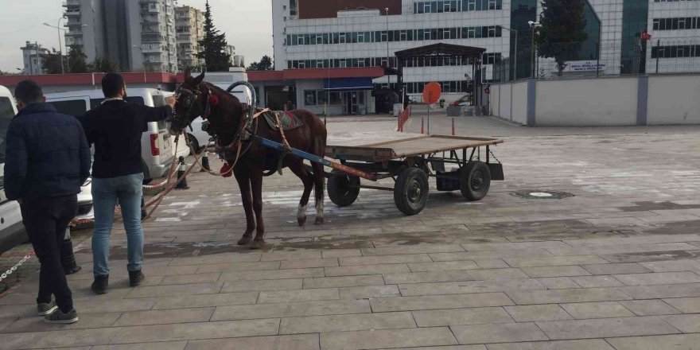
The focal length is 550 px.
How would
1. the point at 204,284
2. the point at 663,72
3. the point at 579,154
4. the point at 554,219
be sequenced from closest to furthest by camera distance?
the point at 204,284
the point at 554,219
the point at 579,154
the point at 663,72

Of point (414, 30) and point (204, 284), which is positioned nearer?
point (204, 284)

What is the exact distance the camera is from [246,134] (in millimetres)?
6496

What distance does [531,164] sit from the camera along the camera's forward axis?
1464 centimetres

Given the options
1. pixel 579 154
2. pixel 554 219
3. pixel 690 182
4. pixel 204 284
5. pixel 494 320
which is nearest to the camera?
pixel 494 320

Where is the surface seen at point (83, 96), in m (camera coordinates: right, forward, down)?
(-5.67, 11.66, -1.67)

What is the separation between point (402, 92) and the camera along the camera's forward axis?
4628 cm

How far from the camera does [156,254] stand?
6680 millimetres

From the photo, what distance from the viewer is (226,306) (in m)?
4.84

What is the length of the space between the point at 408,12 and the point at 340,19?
9656 millimetres

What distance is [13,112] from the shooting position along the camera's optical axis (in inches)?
254

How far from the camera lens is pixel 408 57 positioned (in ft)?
150

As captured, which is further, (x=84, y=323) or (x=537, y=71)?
(x=537, y=71)

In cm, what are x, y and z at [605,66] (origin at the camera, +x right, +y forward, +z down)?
(1370, 2930, -581)

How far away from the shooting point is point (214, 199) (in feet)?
34.7

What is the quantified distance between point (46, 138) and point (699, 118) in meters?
32.6

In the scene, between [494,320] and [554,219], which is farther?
[554,219]

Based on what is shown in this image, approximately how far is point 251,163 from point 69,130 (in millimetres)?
2456

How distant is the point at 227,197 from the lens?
35.1 ft

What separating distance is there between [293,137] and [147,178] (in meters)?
5.08

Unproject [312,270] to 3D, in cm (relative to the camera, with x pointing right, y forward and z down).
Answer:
(-40, 584, 102)

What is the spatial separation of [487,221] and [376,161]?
6.01 feet

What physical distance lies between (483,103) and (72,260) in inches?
1668
